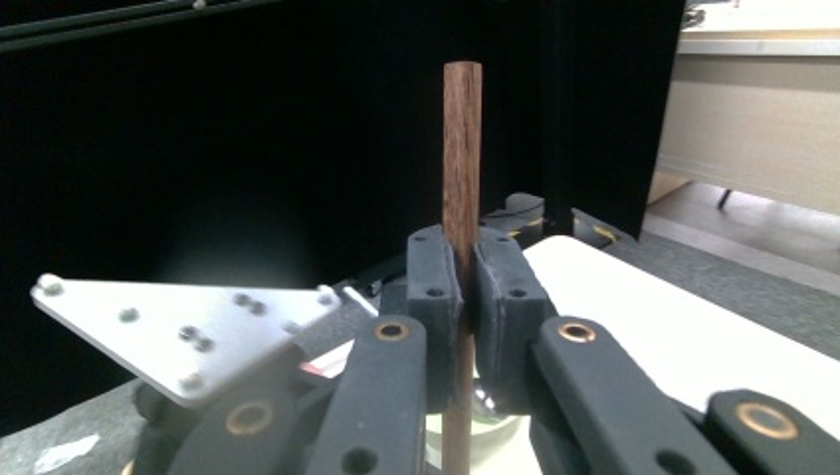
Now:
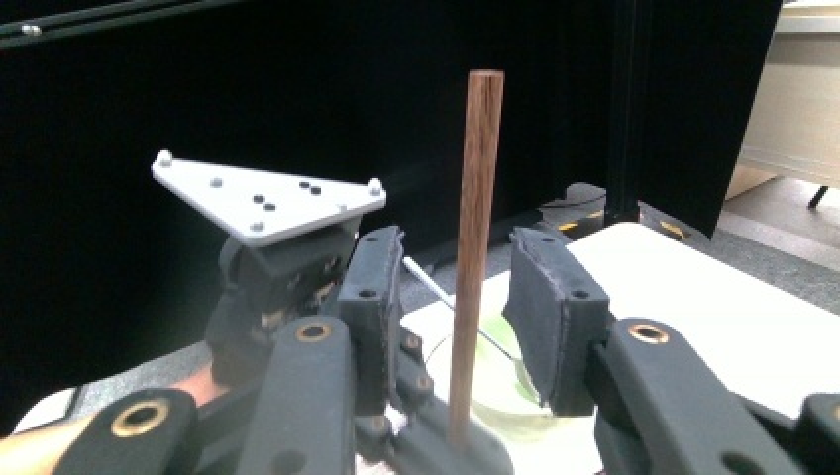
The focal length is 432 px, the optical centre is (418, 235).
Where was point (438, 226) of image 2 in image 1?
[384, 241]
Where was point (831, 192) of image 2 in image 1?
[734, 195]
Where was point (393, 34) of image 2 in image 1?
[329, 53]
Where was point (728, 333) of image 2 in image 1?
[649, 337]
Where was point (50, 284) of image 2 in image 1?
out of view
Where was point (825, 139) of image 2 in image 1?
[725, 148]
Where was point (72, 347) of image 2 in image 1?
out of view
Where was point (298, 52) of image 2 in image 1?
[231, 72]
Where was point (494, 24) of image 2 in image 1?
[429, 44]
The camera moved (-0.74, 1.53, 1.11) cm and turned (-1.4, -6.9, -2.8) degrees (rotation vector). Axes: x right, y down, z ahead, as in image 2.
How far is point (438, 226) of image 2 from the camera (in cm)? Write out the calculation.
Match in image 1: (384, 241)
Lens distortion: small
Without the rotation = (384, 241) rotated by (1.4, 6.9, 2.8) degrees = (436, 230)
Disparity in y = 230 - 226 = 4 px, too small to triangulate
Depth: about 152.0 cm
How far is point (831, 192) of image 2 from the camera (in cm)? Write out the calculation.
Match in image 1: (734, 195)
Lens distortion: small
Without the rotation = (734, 195) rotated by (1.4, 6.9, 2.8) degrees = (825, 198)
Disparity in x = 825 - 831 = -6 px, too small to triangulate
Depth: about 167.0 cm
